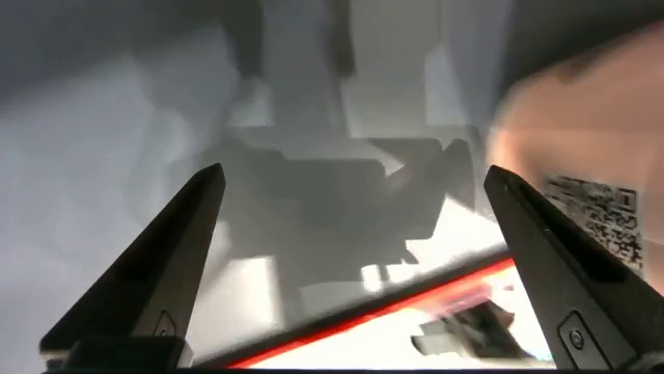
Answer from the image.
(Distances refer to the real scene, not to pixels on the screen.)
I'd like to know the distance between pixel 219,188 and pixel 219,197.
0.004m
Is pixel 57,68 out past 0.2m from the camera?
No
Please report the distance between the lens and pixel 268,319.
0.162m
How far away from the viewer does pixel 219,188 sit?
0.130m
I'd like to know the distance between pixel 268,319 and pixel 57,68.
0.137m
